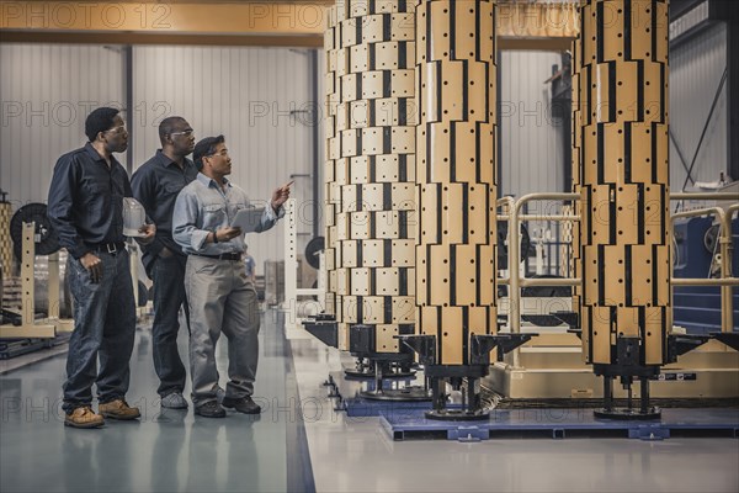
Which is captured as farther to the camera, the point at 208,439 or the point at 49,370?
the point at 49,370

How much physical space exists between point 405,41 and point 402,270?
5.83ft

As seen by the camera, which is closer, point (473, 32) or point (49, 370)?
point (473, 32)

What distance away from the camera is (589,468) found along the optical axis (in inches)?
167

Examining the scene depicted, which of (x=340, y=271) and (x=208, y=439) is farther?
(x=340, y=271)

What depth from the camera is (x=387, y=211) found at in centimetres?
655

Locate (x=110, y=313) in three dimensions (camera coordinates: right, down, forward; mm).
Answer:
(-1721, 446, 5598)

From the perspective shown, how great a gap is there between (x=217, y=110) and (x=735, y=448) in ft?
62.6

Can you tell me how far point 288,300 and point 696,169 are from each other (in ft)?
36.6

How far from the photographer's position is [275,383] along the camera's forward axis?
7969mm

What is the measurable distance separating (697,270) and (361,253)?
7.75 meters

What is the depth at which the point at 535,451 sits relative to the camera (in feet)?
15.4

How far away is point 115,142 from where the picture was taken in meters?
5.57

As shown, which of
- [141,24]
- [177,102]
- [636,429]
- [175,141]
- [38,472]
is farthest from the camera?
[177,102]

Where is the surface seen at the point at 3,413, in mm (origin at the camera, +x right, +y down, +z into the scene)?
(-2663, 1213, 6129)

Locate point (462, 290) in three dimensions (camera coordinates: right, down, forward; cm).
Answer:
(56, 27, 512)

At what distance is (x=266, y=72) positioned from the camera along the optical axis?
76.0 ft

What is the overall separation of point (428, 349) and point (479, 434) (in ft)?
1.92

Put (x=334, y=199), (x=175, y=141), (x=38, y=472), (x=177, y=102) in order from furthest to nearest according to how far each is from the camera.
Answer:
(x=177, y=102), (x=334, y=199), (x=175, y=141), (x=38, y=472)

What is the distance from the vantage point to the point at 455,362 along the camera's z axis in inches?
201

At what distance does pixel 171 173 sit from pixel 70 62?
17.5 meters

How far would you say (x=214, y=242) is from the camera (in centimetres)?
571

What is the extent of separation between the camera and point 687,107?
18891 mm
